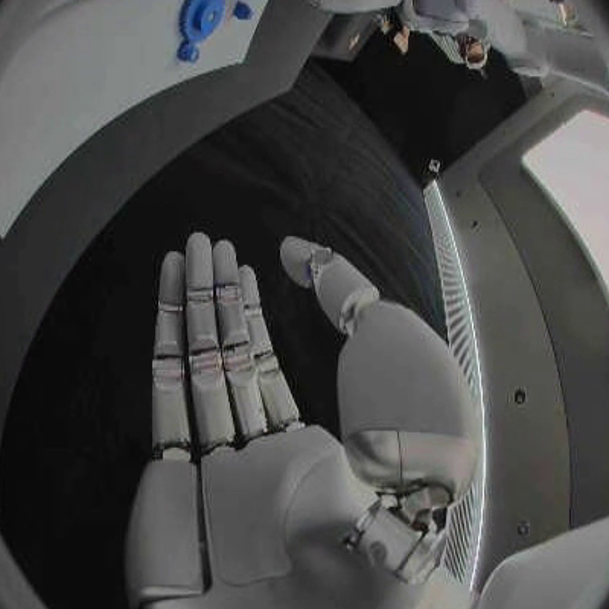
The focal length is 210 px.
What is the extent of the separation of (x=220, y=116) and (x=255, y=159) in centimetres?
46.7

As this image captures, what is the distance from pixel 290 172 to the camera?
0.86 meters

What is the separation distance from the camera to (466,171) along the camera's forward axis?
1.97 m

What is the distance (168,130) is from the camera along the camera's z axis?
0.733 feet

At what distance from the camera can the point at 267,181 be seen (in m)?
0.76

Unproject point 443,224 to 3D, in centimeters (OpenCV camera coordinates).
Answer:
(156.9, -73.1, 193.7)

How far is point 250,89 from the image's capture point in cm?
37.1

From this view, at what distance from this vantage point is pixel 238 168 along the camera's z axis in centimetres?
70.5

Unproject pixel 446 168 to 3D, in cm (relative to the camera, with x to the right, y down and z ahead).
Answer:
(207.3, -160.7, 232.2)

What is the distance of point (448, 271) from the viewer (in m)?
1.56

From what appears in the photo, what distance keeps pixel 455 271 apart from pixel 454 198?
3.420 ft

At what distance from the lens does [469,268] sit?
1474 mm

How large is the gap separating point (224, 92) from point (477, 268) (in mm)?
1998

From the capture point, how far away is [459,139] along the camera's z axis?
2.05 meters

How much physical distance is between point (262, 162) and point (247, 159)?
0.07 metres

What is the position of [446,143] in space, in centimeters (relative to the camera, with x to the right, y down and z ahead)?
(199.8, -182.6, 214.1)
